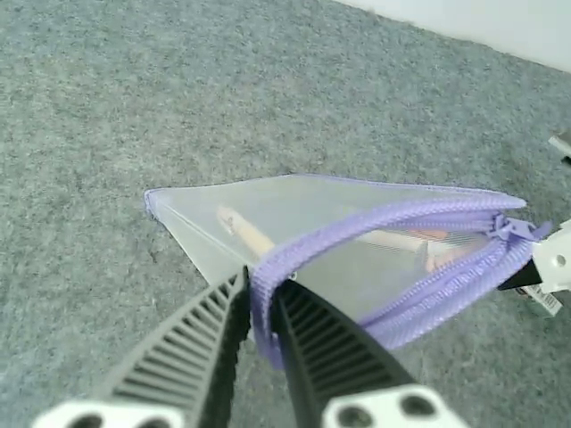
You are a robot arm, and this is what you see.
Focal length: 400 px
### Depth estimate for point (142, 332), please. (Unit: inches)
About 9.3 inches

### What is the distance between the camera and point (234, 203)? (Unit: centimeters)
About 27.6 centimeters

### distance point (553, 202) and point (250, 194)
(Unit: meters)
About 0.279 meters

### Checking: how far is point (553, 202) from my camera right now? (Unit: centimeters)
About 36.5 centimeters

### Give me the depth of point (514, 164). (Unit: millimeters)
About 360 millimeters

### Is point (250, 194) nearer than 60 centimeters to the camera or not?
Yes

